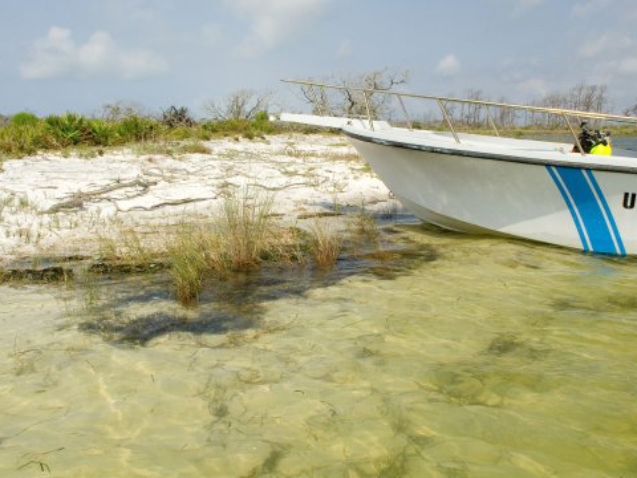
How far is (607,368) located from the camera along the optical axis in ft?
12.1

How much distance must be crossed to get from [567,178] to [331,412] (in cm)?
470

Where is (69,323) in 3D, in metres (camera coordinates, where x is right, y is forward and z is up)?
(-2.03, 4.59, -0.69)

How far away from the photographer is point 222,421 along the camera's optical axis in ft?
10.1

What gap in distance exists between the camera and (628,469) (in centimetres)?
259

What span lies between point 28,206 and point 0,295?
12.1 ft

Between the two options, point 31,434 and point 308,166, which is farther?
point 308,166

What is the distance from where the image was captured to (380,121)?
8791mm

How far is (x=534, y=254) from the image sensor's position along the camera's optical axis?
272 inches

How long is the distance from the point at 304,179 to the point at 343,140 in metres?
12.9

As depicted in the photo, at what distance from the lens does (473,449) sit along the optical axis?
2785mm

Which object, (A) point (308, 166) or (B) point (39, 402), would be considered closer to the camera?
(B) point (39, 402)

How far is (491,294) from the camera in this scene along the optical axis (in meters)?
5.35

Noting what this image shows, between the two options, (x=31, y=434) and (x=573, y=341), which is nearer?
(x=31, y=434)

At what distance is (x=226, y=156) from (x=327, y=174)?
10.0 feet

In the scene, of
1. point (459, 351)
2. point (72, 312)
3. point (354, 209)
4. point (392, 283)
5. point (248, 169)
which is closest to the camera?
point (459, 351)

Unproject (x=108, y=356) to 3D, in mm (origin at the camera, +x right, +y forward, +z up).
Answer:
(-1485, 3961, -830)

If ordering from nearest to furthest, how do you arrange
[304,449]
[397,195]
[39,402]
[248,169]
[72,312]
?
1. [304,449]
2. [39,402]
3. [72,312]
4. [397,195]
5. [248,169]

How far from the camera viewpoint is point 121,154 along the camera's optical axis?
13.4 m

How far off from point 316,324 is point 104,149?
11282 millimetres

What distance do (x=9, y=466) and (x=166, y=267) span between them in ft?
12.2

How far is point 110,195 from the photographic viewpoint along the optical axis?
31.6 ft

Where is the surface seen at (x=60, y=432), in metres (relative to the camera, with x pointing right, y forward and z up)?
(-1.38, 3.01, -1.03)
